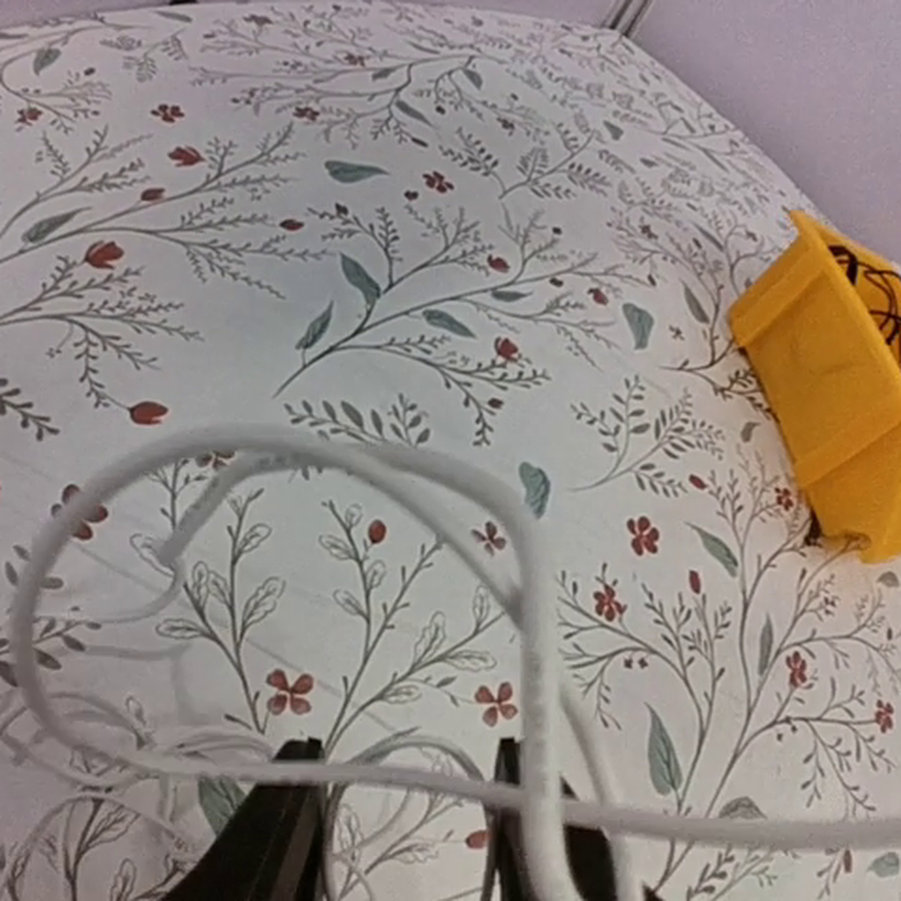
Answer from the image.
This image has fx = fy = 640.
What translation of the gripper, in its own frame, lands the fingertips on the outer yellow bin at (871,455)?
Right 21.1 cm / down 2.2 cm / forward 15.3 cm.
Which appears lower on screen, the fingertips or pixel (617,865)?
Pixel (617,865).
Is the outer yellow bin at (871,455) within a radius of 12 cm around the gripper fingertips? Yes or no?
No.
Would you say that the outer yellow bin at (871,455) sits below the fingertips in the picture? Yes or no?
No.
